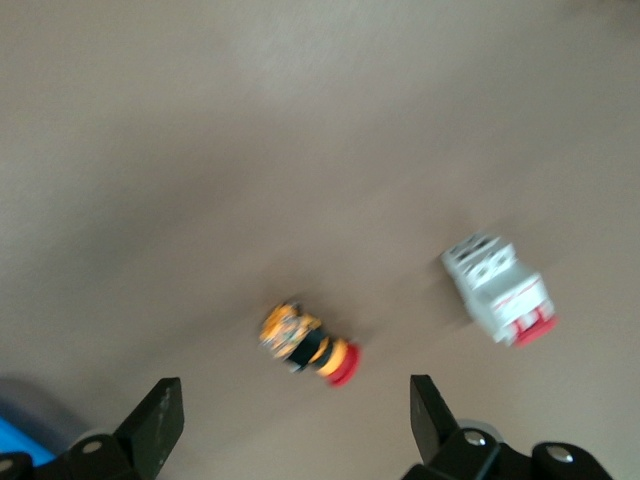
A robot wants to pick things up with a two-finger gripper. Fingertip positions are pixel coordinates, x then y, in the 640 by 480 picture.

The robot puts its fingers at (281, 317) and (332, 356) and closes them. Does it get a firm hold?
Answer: No

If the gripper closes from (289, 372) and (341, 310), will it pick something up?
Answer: Yes

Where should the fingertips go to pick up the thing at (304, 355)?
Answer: [[285, 363], [331, 311]]

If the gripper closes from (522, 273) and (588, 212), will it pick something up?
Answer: No

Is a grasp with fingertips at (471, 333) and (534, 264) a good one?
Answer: Yes

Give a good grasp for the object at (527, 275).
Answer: [[455, 316], [542, 268]]

